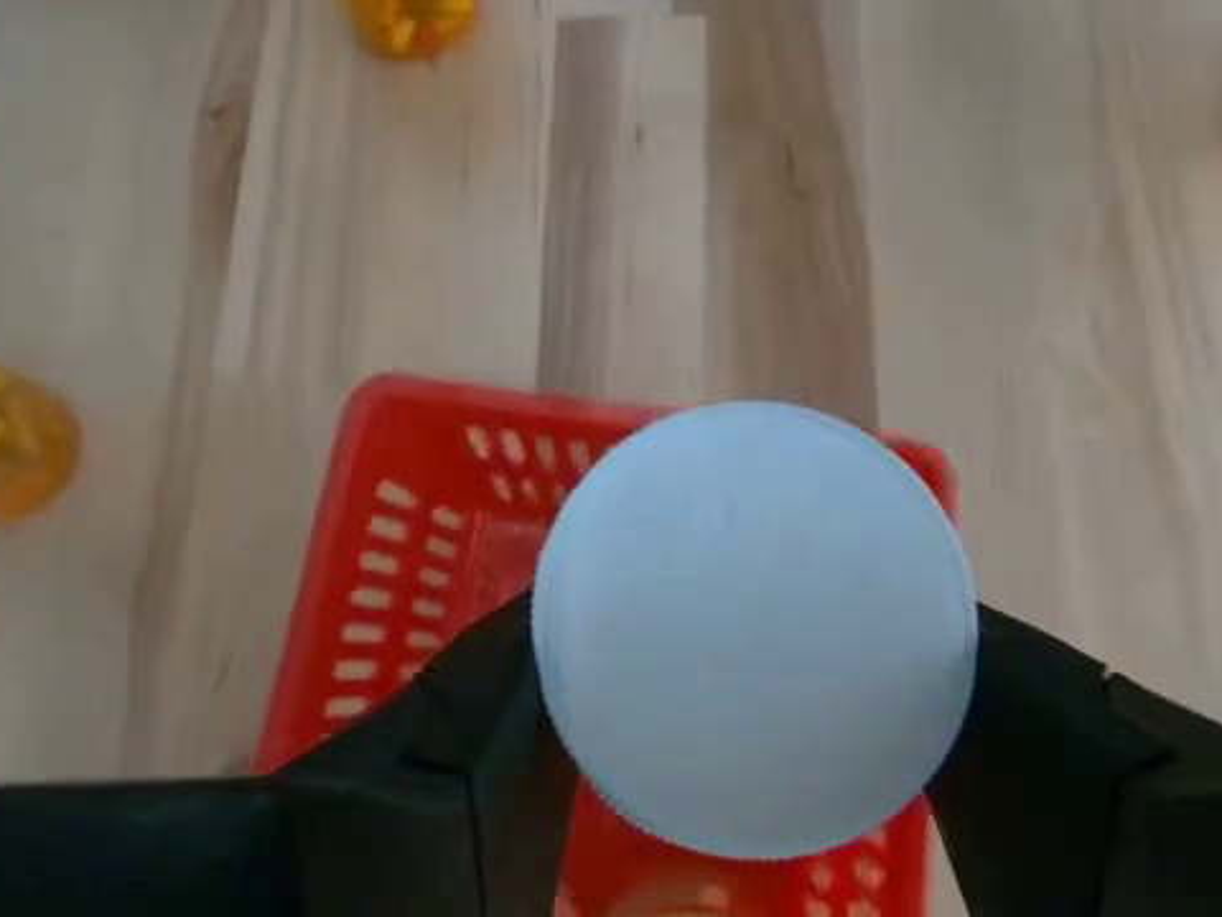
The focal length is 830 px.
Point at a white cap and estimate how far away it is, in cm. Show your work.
Position in the image: (754, 622)
Endpoints: (754, 403), (754, 857)
Size in pixels = 857 - 403 = 454 px
Physical size ≈ 4.5 cm
Distance from the camera = focal length × physical size / size in pixels = 830 × 4.5 / 454 = 8.2 cm
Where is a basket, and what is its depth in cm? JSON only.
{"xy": [462, 459], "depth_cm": 17.5}
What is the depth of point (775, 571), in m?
0.083
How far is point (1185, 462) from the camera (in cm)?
20.7
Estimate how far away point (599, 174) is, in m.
0.231
